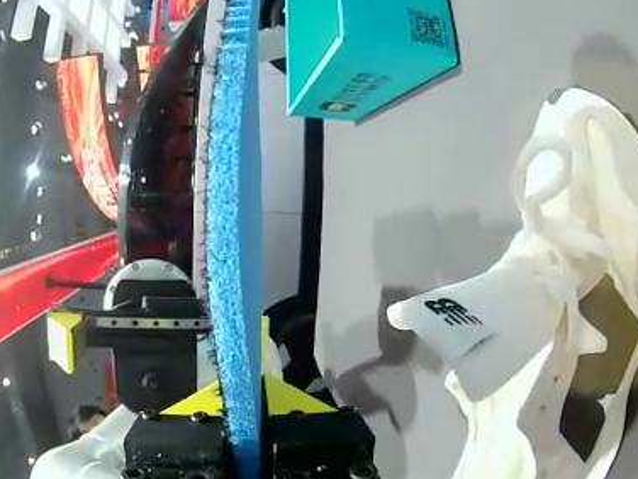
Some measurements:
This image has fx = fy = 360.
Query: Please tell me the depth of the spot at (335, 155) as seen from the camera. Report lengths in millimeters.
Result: It's 860 millimeters away.
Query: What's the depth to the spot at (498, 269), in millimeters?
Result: Close to 164 millimeters.
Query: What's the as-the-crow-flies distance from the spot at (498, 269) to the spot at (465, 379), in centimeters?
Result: It's about 6.7 centimeters.
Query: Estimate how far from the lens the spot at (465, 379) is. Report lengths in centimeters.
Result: Close to 11.9 centimeters.
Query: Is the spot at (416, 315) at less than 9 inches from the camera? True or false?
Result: true
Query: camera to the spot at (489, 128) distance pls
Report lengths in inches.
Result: Looks like 12.5 inches.
